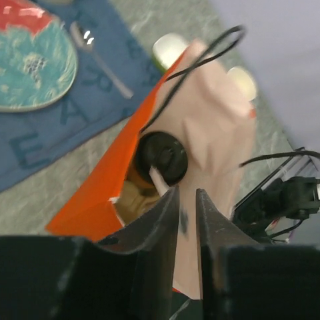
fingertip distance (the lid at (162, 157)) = 242 mm.
